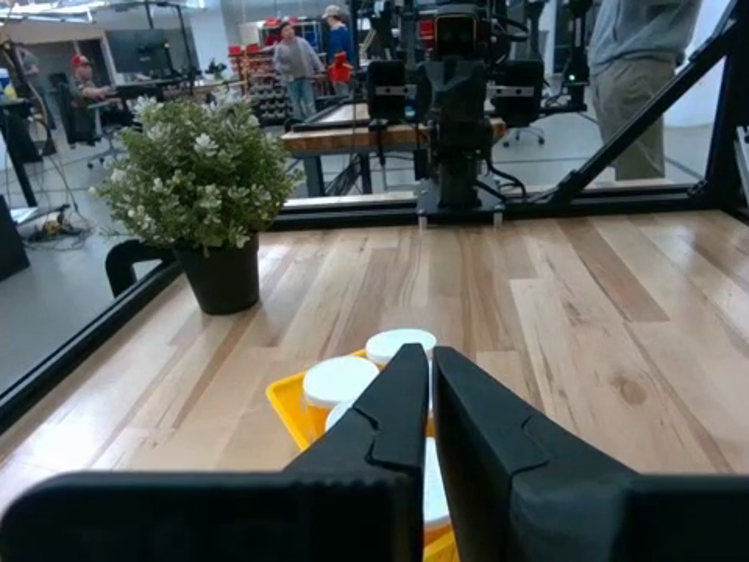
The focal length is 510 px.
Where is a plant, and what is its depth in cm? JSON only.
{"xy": [198, 188], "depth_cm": 44.6}
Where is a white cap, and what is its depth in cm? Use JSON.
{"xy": [340, 377], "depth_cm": 29.9}
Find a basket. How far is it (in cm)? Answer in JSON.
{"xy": [284, 392], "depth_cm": 30.8}
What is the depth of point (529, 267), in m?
0.579
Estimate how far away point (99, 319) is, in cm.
51.7
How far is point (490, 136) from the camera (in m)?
0.689
